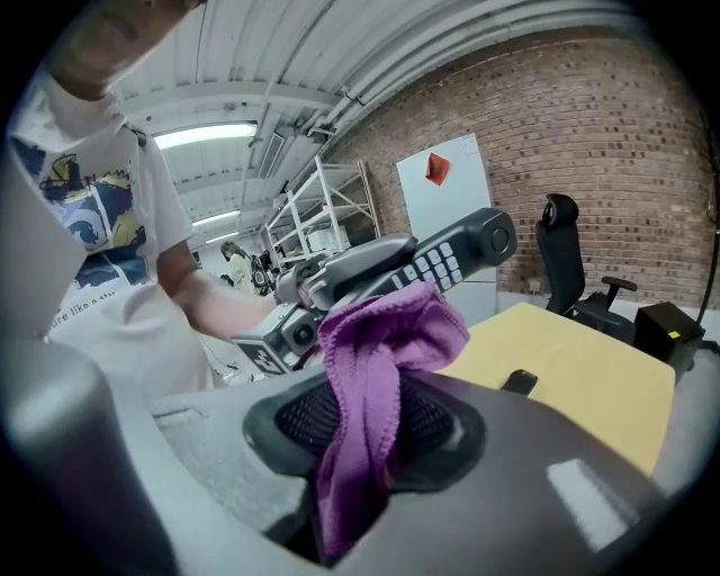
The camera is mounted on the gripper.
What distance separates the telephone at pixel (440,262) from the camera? Approx. 0.4 ft
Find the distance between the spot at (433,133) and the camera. Approx. 3.8 ft
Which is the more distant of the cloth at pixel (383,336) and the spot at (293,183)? The spot at (293,183)
